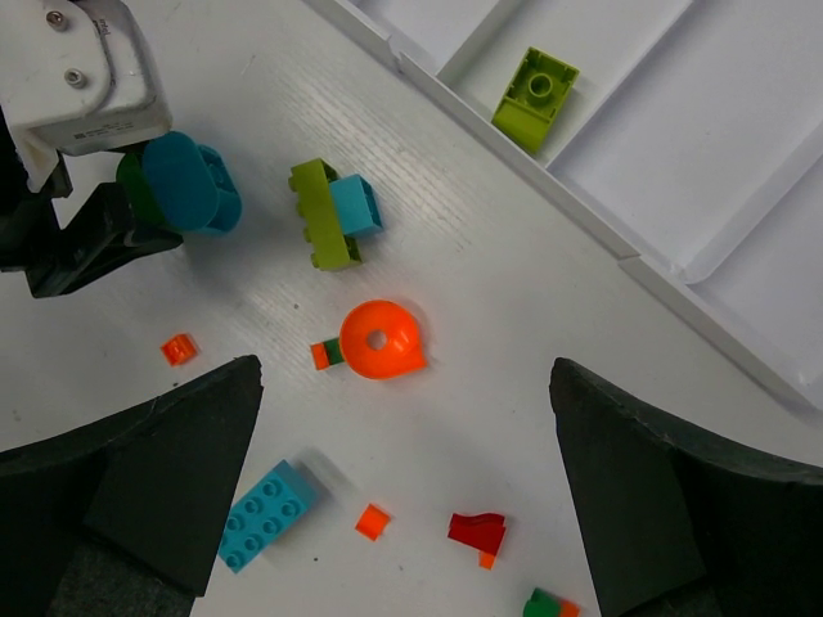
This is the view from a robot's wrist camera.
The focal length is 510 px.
Query: Would you need to slide right to line up with the teal brick? (Y/N)
Result: N
Query: How far forward is the teal brick, measured from the fingertips along where the gripper points (centimetres)? Tell me briefly.
Result: Something like 1.4 centimetres.
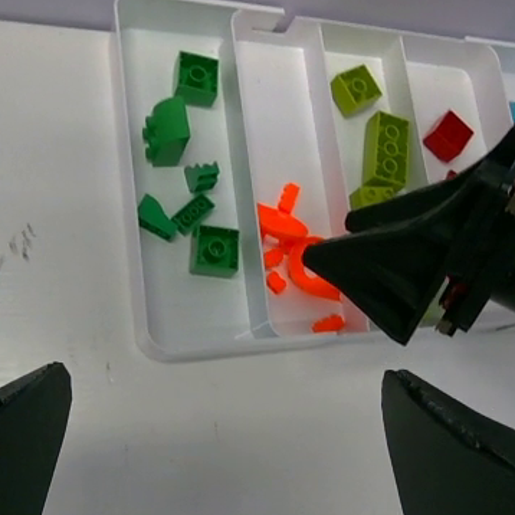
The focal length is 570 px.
Query: Would you need to slide right to line up with the red brick? (Y/N)
Result: Y
Query: How far forward is the white tray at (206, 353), measured from the fingertips along where the gripper points (centimetres)? Tell me briefly.
Result: Something like 15.0 centimetres.
